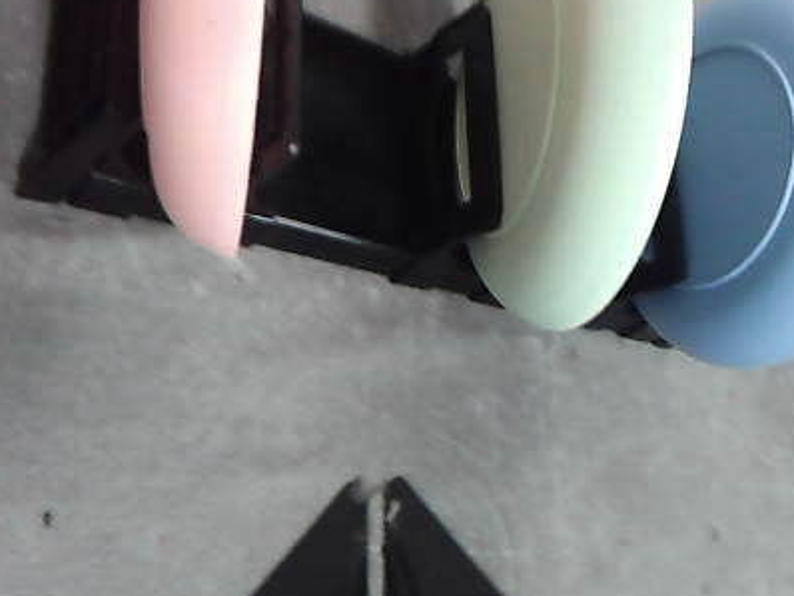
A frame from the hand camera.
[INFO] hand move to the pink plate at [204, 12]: 42 mm to the left; 58 mm up; 120 mm forward.
